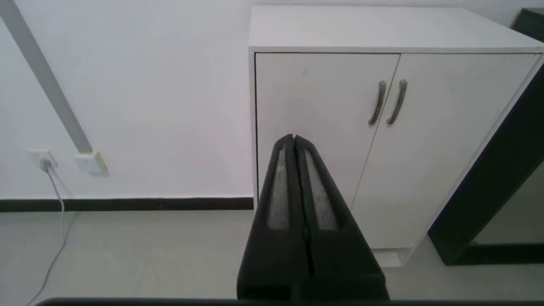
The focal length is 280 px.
the surface at (375,183) depth value = 64.6 cm
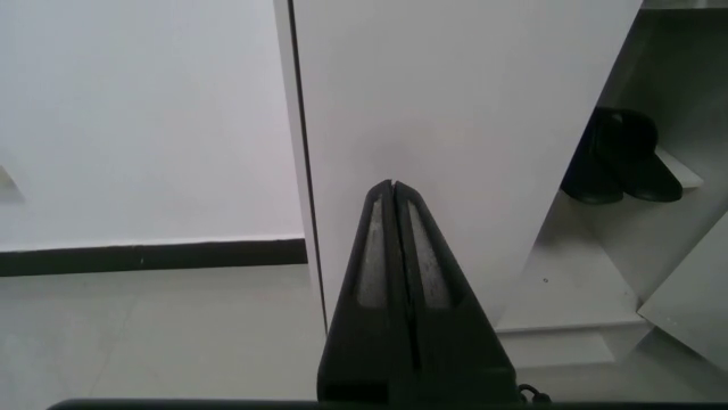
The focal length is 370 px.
the surface at (16,272) depth value = 72.7 cm
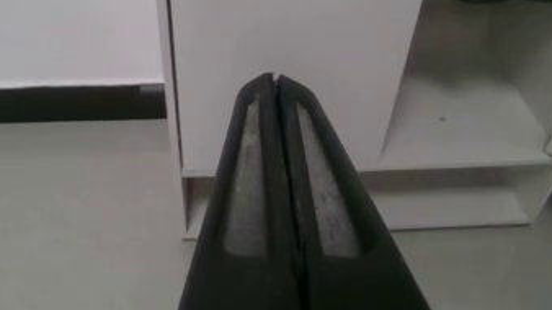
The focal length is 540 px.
the surface at (98,168) depth value = 78.9 cm
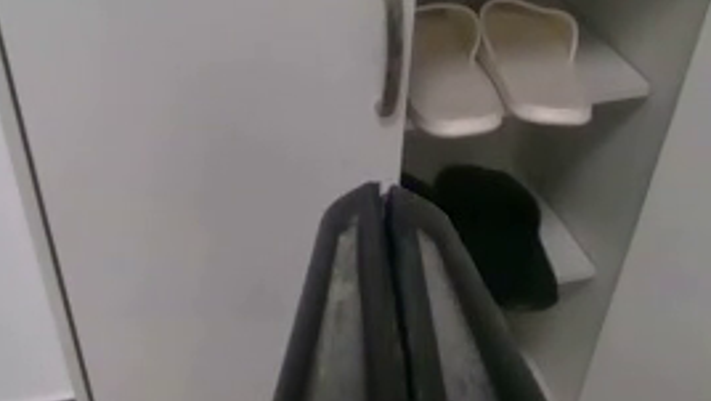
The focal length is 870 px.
the surface at (322,94) depth value = 52.9 cm
